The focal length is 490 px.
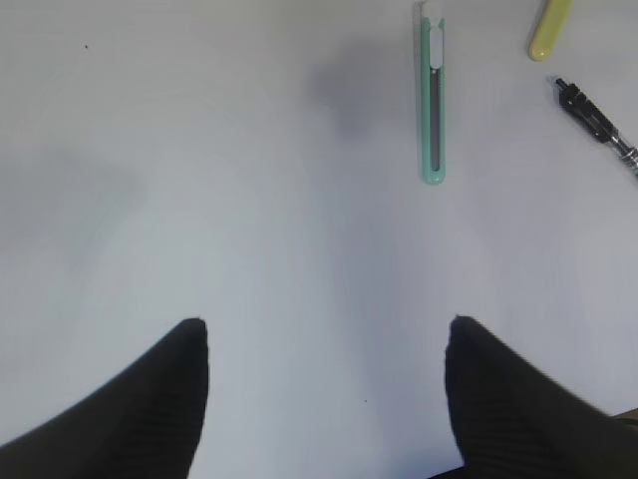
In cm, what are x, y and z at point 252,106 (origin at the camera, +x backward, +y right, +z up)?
(-34.1, -4.7, 8.2)

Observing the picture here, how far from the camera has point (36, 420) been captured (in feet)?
1.077

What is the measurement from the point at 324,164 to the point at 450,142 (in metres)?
0.093

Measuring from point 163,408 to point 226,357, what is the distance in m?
0.259

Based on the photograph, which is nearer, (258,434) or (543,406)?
(543,406)

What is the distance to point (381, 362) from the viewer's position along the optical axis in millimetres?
350

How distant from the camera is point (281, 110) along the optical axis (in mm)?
343

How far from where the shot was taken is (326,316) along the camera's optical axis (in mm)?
346

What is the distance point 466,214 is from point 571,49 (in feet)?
0.477

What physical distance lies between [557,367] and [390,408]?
127 mm

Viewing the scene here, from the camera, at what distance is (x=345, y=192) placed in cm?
34.7

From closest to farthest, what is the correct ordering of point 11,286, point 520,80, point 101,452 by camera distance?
point 101,452
point 11,286
point 520,80

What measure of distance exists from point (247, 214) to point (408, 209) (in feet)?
0.375

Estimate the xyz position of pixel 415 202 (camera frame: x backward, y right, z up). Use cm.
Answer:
(-35.2, 6.9, 1.6)

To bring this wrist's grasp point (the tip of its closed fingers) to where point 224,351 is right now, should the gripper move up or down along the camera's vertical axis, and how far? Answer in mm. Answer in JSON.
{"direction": "down", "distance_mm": 57}

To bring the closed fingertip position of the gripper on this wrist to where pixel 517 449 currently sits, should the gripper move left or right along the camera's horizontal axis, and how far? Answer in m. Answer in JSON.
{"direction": "right", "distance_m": 0.030}

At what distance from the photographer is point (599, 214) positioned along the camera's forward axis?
1.198ft

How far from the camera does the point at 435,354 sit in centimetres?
35.3

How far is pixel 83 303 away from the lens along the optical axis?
33.1cm

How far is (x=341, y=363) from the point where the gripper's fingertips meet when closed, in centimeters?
23.6

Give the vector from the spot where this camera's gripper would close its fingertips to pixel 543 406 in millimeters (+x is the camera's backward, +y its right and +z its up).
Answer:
(41, 34, 2)

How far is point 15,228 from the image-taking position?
327mm

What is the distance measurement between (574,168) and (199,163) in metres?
0.271

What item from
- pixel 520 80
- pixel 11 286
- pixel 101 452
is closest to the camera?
pixel 101 452

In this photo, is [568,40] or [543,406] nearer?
[543,406]

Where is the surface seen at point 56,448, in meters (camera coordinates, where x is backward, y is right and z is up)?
(-0.068, -0.036, -0.031)
